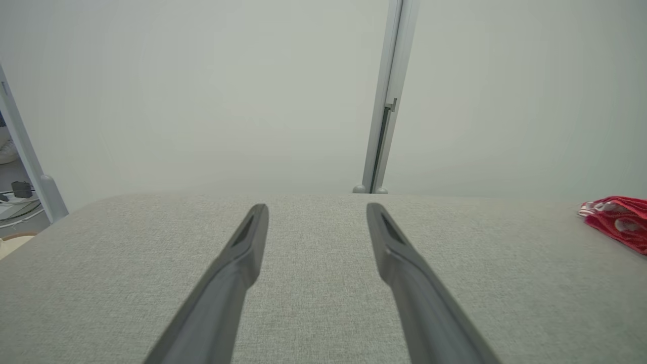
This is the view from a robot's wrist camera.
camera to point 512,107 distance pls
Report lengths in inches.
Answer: 27.2 in
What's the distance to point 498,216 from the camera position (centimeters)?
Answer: 40.2 cm
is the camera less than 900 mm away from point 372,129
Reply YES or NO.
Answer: YES
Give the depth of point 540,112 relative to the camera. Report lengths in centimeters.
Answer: 70.2 cm
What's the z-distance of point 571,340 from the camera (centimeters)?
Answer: 20.4 cm
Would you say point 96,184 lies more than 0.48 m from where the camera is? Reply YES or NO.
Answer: YES
